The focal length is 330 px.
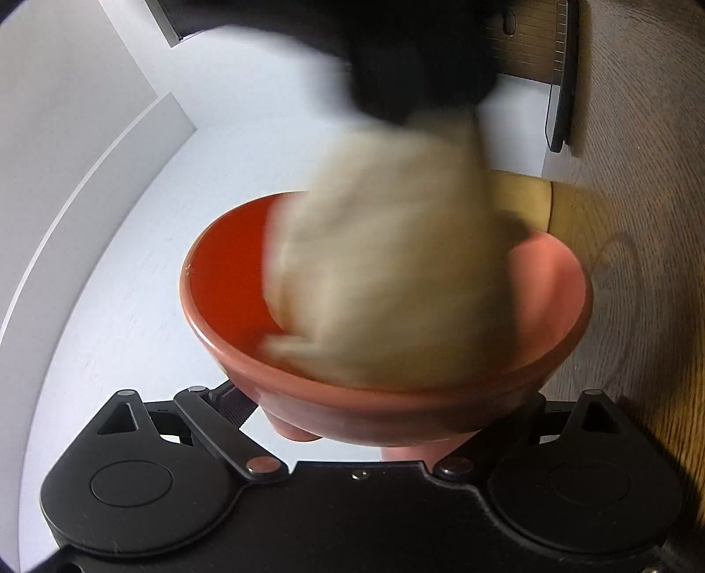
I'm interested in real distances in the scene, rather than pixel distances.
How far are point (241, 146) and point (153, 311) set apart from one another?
0.826 metres

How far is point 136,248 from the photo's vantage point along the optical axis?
46.29 inches

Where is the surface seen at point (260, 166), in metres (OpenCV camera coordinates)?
(-0.414, -0.494, 1.191)

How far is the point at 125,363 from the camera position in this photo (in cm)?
90.3

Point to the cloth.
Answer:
(384, 273)

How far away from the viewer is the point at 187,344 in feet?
2.887

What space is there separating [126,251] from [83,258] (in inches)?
12.22

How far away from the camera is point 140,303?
1.009m

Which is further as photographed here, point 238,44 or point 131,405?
point 238,44

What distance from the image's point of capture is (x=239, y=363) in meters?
0.068

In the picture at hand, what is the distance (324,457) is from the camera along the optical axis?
68.4 cm

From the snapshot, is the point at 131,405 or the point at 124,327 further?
the point at 124,327

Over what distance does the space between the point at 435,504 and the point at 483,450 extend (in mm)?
22

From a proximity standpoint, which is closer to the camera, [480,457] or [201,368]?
[480,457]

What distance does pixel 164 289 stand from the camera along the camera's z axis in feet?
3.306

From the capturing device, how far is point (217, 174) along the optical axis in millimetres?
1246

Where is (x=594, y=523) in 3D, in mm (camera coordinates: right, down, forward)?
(40, 40, 35)

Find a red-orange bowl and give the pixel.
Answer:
(229, 282)

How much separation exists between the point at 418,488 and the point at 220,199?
1.297 m
